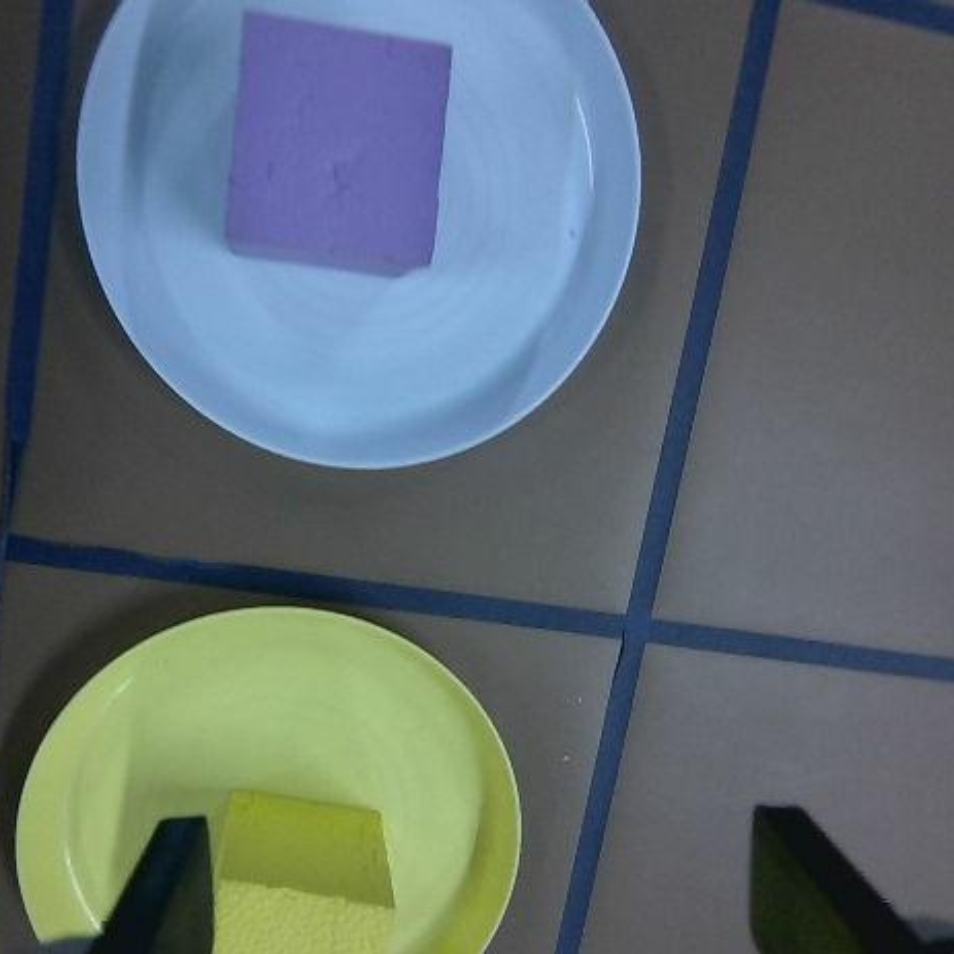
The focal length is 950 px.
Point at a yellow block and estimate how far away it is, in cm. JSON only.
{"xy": [301, 876], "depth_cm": 33.5}
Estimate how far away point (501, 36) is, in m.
0.335
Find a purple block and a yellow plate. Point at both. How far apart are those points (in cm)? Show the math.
Purple block: pixel (341, 141), depth ≈ 29.1 cm
Yellow plate: pixel (134, 765), depth ≈ 36.5 cm
Difference across the image ≈ 22.8 cm
Depth difference = 36.5 − 29.1 = 7.4 cm
Total distance = √(difference across the image² + depth difference²) = √(22.8² + 7.4²) = 24.0 cm
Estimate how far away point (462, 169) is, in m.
0.343
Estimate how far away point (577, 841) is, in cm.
40.4
